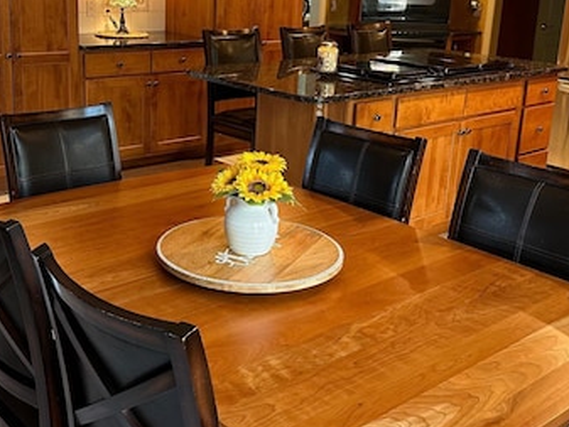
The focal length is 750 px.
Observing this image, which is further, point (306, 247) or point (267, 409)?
point (306, 247)

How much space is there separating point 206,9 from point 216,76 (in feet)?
5.89

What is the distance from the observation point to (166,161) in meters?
5.50

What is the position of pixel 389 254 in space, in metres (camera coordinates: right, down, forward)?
(0.27, 0.10, 2.01)

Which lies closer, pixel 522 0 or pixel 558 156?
pixel 558 156

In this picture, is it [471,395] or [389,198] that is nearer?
[471,395]

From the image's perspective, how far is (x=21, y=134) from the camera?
2340mm

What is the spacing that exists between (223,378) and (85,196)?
3.67 ft

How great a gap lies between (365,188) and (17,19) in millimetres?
2876

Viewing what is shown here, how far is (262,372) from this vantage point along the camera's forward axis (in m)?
1.41

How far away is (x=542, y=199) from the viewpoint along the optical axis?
202cm

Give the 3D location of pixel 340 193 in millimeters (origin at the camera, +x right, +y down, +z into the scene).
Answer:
(180, -69, 2508)

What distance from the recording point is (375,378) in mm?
1416

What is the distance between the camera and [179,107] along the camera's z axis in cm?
533

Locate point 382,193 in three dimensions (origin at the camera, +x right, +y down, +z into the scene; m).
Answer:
(0.30, -0.07, 2.39)

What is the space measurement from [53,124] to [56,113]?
4cm

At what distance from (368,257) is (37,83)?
3229mm

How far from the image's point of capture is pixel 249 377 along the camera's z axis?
1389 millimetres

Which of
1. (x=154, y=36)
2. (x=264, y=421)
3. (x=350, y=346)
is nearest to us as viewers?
(x=264, y=421)

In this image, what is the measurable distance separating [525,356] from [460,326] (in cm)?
16

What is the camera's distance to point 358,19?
22.1 ft

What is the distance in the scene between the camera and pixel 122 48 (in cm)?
484

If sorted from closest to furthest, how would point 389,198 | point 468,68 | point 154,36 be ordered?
1. point 389,198
2. point 468,68
3. point 154,36
